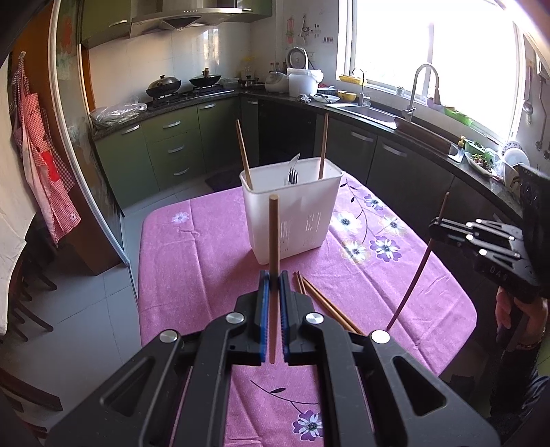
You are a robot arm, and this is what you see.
Relative to the camera, point (208, 149) sits at a depth of 69 in.
Straight-line distance, point (264, 125) to point (208, 149): 22 in.
In this image, the depth of point (386, 173) is roughly 35 in.
